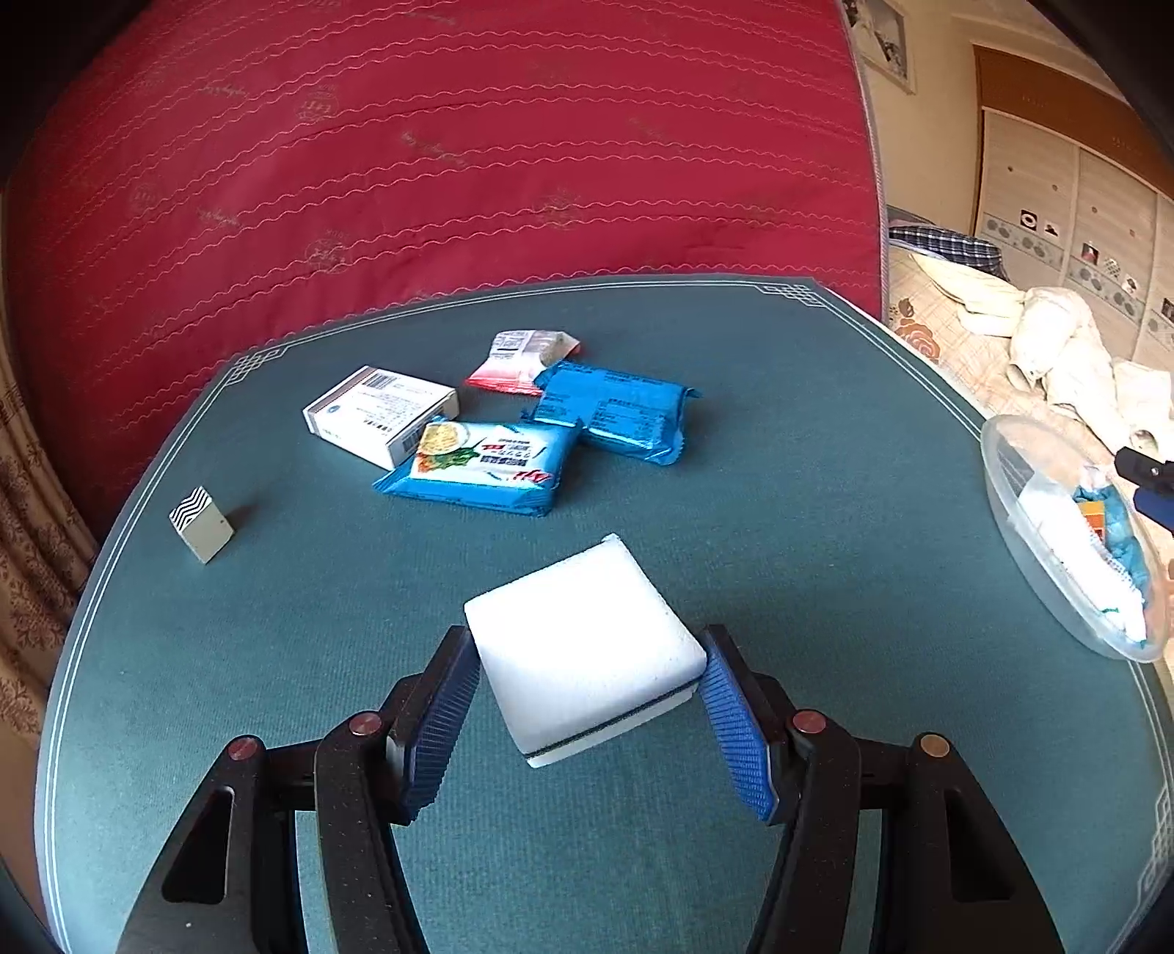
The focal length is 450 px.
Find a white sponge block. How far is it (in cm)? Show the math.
Pixel: (580, 646)
Endpoints: (492, 691), (671, 608)
Size in pixels = √((671 - 492)² + (691 - 608)²) = 197 px
Physical size ≈ 4.9 cm
Distance = focal length × physical size / size in pixels = 450 × 4.9 / 197 = 11.2 cm
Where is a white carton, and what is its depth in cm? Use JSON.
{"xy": [382, 415], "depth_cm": 25.6}
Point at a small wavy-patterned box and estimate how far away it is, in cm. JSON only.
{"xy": [200, 523], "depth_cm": 19.3}
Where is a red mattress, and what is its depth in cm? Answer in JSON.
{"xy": [441, 147], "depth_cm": 42.4}
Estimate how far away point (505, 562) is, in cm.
20.4
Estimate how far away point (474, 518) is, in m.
0.224
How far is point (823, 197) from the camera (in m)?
0.555
